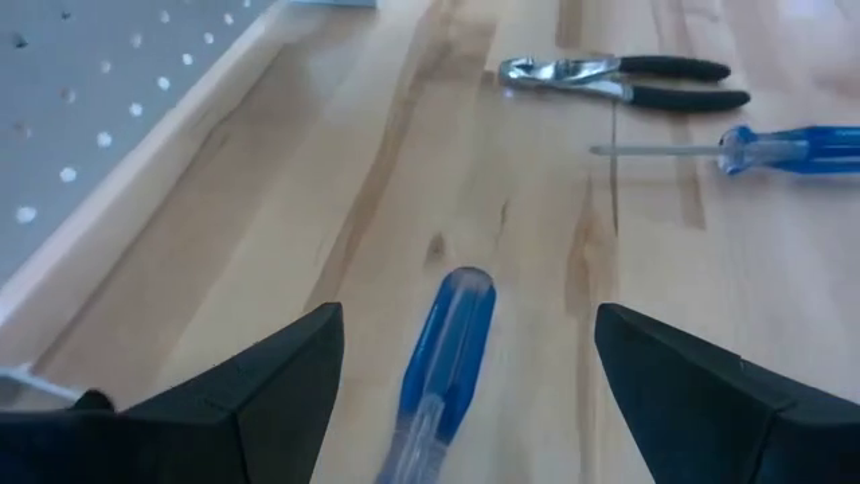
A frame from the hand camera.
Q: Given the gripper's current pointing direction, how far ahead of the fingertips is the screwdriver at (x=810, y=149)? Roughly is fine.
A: Around 13 centimetres forward.
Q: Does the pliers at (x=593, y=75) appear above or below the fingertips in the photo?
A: The pliers at (x=593, y=75) appears above the fingertips in the photo.
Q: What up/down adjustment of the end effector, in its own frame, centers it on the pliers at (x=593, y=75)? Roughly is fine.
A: You'd move 6 centimetres up.
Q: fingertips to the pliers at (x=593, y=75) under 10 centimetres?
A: no
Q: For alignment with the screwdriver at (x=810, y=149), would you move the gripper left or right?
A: Easy: right.
